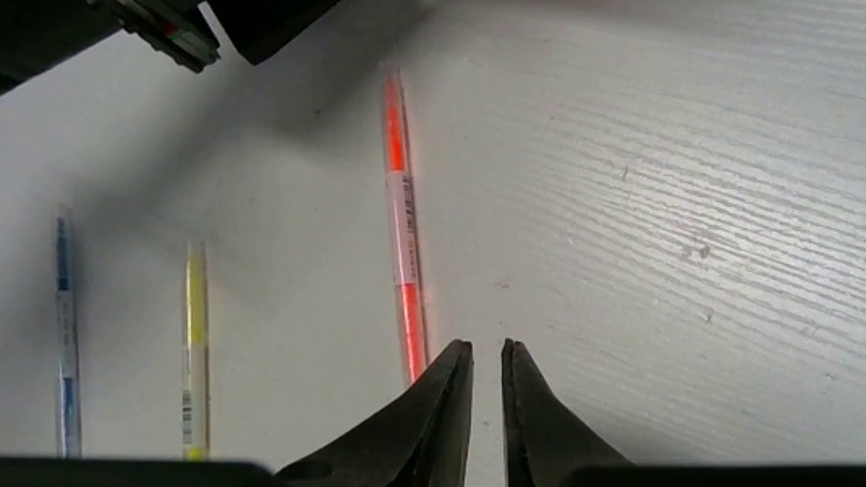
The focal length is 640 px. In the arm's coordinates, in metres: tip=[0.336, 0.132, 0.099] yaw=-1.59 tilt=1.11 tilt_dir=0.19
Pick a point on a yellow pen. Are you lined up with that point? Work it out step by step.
Yellow pen: at (193, 350)
Where the gripper would land if lowered vertically: (593, 373)
Error right in the image ≈ -0.195 m
Error up in the image ≈ 0.013 m
Image right, in the arm's axes = (cos(yaw), sin(yaw)) = (cos(-1.59), sin(-1.59)) = (-0.019, -1.000)
Image up, in the arm's axes = (-sin(yaw), cos(yaw)) = (1.000, -0.019)
Move = error right × image right + error up × image up = -0.195 × (-0.019, -1.000) + 0.013 × (1.000, -0.019) = (0.017, 0.195) m
New position = tip + move = (0.336, 0.132) + (0.017, 0.195) = (0.353, 0.327) m
Distance to move = √(0.017² + 0.195²) = 0.196 m
Lined up (within 0.02 m)? 0.196 ≥ 0.02, so no
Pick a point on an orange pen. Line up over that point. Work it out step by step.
Orange pen: at (399, 228)
Where the gripper would land if lowered vertically: (593, 373)
Error right in the image ≈ -0.081 m
Error up in the image ≈ 0.061 m
Image right, in the arm's axes = (cos(yaw), sin(yaw)) = (cos(-1.59), sin(-1.59)) = (-0.019, -1.000)
Image up, in the arm's axes = (-sin(yaw), cos(yaw)) = (1.000, -0.019)
Move = error right × image right + error up × image up = -0.081 × (-0.019, -1.000) + 0.061 × (1.000, -0.019) = (0.063, 0.080) m
New position = tip + move = (0.336, 0.132) + (0.063, 0.080) = (0.399, 0.212) m
Distance to move = √(0.063² + 0.080²) = 0.102 m
Lined up to begin with (within 0.02 m)? 0.102 ≥ 0.02, so no
